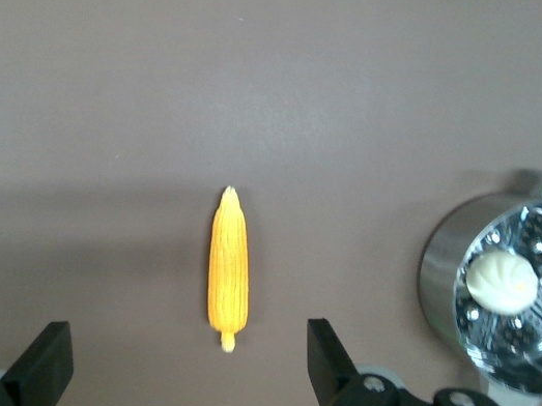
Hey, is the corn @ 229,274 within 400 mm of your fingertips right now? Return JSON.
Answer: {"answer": true}
